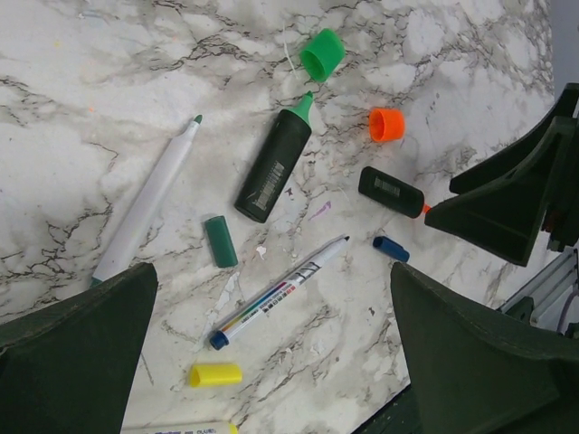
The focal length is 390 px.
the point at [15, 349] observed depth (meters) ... 0.07
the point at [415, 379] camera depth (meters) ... 0.12
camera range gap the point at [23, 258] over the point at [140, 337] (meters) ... 0.04
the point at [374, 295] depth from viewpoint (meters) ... 0.34
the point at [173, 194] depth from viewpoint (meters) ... 0.22
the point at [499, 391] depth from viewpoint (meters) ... 0.07
